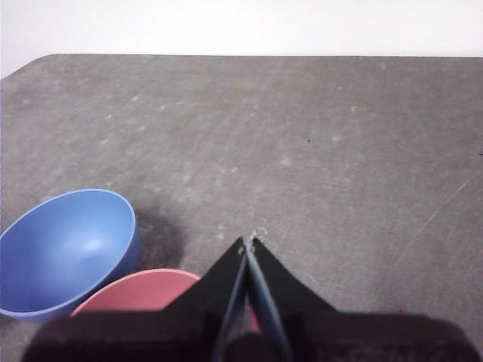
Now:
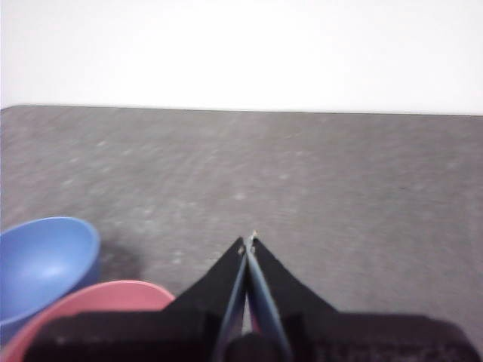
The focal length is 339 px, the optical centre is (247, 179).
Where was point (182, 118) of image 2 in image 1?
[219, 66]
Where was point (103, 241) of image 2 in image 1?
[142, 210]
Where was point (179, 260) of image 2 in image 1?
[222, 235]
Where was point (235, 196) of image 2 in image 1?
[281, 161]
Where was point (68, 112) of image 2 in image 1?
[100, 62]
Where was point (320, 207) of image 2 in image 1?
[380, 177]
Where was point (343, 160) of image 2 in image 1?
[408, 117]
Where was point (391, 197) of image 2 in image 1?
[467, 165]
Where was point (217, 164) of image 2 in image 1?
[260, 122]
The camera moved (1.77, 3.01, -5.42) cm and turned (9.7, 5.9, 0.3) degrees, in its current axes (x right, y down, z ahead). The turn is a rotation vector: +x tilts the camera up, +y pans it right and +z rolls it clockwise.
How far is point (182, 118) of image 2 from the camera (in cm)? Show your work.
Same point in image 1: (219, 66)
Lens distortion: small
Without the rotation = (219, 66) rotated by (-9.7, -5.9, -0.3) degrees = (185, 126)
Parallax in y = 126 - 118 = 8 px, too small to triangulate
Depth: about 80.8 cm
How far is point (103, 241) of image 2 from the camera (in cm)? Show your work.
Same point in image 1: (142, 210)
Lens distortion: small
Without the rotation = (142, 210) rotated by (-9.7, -5.9, -0.3) degrees = (99, 273)
Parallax in y = 273 - 241 = 32 px
Pixels from centre = 273 - 179 = 94 px
Depth = (focal length * move down - pixels from centre * move ahead) / parallax = (339 * 3.01 - 94 * (-5.42)) / 32 = (1020.39 - (-509.48)) / 32 = 1529.87 / 32 = 47.8 cm
